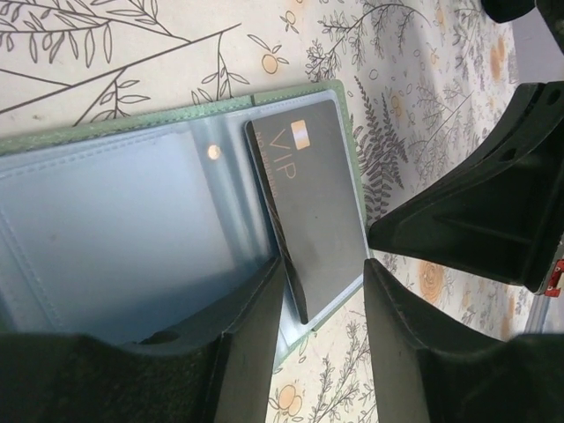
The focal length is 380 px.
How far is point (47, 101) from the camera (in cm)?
9.5
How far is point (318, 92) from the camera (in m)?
0.173
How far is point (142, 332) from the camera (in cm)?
10.9
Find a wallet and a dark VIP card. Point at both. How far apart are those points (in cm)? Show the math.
Wallet: pixel (114, 228), depth ≈ 10.3 cm
Dark VIP card: pixel (298, 144), depth ≈ 15.1 cm
Difference in the image plane ≈ 5.6 cm
Depth difference = 15.1 - 10.3 = 4.8 cm
Total distance = √(difference in the image plane² + depth difference²) = √(5.6² + 4.8²) = 7.4 cm
